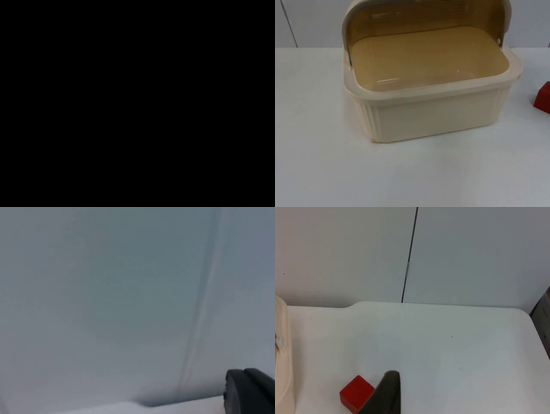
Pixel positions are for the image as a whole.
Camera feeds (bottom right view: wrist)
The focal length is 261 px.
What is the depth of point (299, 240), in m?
0.56
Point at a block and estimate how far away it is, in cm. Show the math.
Position in the image: (357, 393)
Edge pixels: (345, 406), (366, 381)
Size in pixels = √((366 − 345)² + (406 − 381)²) = 33 px
Real size ≈ 6.2 cm
Depth = focal length × real size ÷ size in pixels = 261 × 6.2 ÷ 33 = 49.0 cm
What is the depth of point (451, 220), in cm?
54.9
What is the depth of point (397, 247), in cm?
59.2
